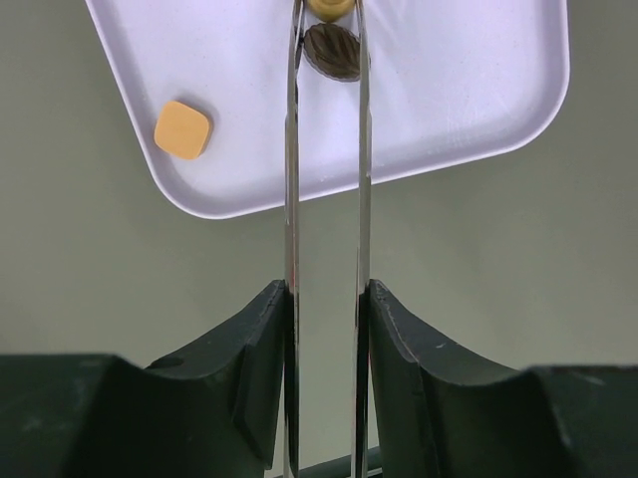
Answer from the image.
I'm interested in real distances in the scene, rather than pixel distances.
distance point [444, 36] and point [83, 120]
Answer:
201 millimetres
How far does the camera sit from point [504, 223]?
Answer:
225 millimetres
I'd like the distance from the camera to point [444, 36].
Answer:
194 millimetres
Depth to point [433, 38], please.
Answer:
195 millimetres
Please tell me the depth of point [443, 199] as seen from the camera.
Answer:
222 millimetres
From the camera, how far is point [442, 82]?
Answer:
201 millimetres
